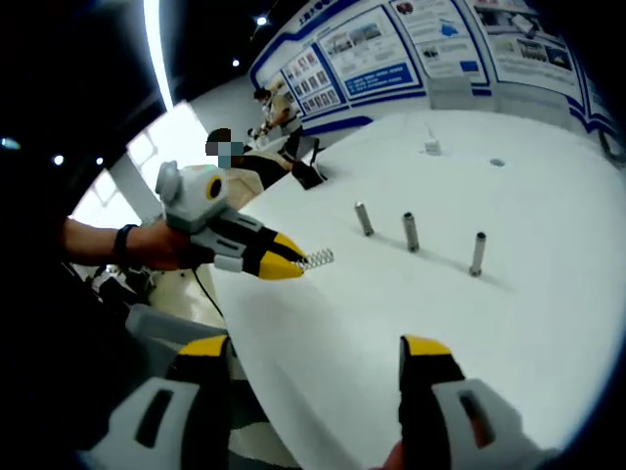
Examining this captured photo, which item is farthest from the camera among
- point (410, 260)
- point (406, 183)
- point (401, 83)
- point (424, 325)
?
point (401, 83)

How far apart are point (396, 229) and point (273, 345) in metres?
0.24

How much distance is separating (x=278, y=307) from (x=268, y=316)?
0.02 metres

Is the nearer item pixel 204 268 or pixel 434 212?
pixel 434 212

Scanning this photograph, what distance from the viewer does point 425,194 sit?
0.33 m

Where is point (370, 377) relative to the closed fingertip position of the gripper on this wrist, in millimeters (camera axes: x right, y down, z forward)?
(48, 69, 39)

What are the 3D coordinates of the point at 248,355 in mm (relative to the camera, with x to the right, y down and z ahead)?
(-92, 154, 240)

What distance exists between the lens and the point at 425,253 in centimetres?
24.2

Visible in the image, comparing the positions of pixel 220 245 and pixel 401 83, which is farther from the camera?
pixel 401 83

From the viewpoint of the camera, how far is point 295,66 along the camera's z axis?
2.37 metres

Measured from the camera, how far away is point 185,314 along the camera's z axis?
5.638 ft

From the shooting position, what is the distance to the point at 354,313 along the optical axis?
0.23 metres

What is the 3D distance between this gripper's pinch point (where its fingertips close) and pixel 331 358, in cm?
9.7

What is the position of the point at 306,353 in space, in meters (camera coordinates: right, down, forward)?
(-0.011, 0.129, 0.213)

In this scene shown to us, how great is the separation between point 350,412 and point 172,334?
0.830 ft

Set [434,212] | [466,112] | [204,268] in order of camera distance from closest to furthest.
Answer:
[434,212] → [466,112] → [204,268]

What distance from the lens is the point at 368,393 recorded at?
0.15 meters

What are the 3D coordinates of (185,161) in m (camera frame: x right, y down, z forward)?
(-2.645, -1.645, 3.305)

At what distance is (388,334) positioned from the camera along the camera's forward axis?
19.0 centimetres

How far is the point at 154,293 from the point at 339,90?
4.22 m

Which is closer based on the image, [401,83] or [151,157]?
[401,83]

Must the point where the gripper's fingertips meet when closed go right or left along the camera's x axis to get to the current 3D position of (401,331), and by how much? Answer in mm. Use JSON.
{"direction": "right", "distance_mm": 84}

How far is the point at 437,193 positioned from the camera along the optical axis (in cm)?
31.4

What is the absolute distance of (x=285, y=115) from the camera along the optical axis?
6.320ft

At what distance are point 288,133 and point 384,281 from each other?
2364mm

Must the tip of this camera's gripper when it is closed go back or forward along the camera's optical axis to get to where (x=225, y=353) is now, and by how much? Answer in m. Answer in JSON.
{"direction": "back", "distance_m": 0.045}

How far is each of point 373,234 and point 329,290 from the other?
0.11 metres
